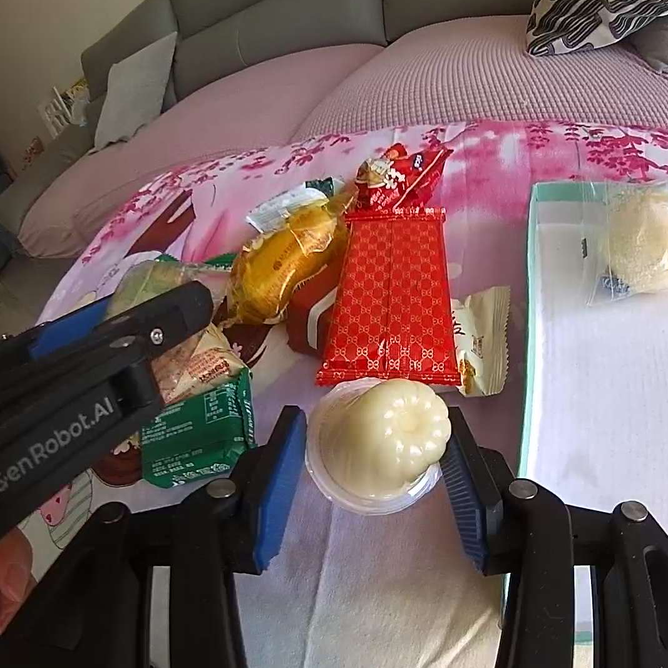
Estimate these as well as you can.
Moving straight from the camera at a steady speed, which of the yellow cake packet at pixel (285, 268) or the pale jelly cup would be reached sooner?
the pale jelly cup
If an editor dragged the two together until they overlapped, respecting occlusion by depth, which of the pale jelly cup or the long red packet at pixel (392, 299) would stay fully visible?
the pale jelly cup
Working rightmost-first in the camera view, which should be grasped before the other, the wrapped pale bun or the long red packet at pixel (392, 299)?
the wrapped pale bun
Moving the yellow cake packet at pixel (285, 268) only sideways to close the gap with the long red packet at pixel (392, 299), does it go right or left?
right
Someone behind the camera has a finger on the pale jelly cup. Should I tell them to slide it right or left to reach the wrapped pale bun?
right
